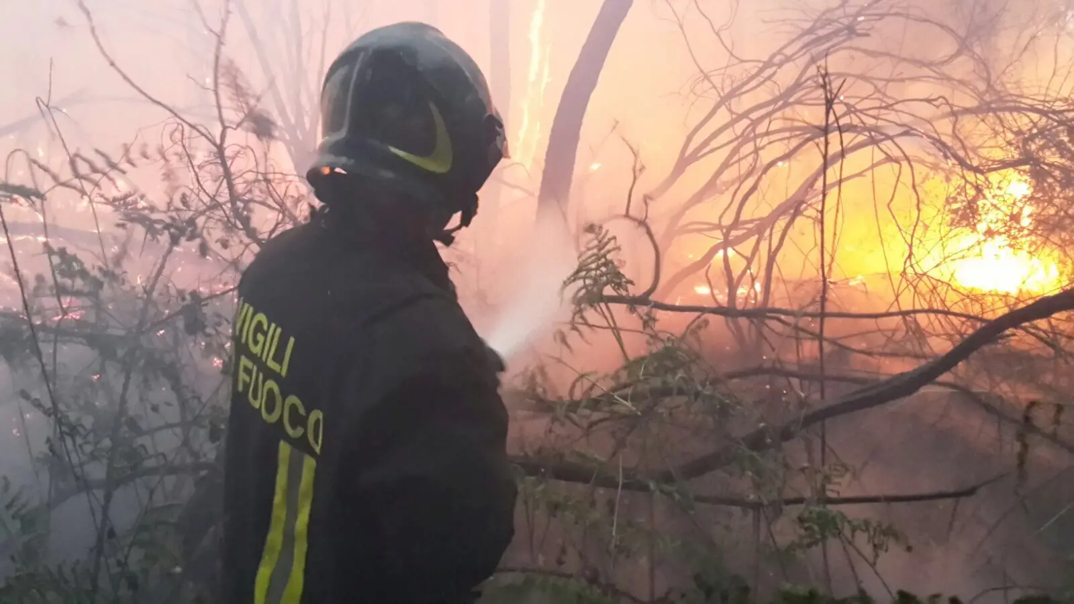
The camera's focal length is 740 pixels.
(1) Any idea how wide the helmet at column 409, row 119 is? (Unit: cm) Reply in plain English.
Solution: The helmet at column 409, row 119 is roughly 28.2 cm across.
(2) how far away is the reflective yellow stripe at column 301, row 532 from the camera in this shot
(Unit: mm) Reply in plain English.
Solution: The distance from the camera to the reflective yellow stripe at column 301, row 532 is 1001 mm.
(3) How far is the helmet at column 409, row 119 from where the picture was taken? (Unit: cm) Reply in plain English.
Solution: The helmet at column 409, row 119 has a depth from the camera of 108.0 cm.
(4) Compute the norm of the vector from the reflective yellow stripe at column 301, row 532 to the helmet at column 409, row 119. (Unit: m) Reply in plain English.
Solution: The estimated distance from the helmet at column 409, row 119 to the reflective yellow stripe at column 301, row 532 is 0.600 m.
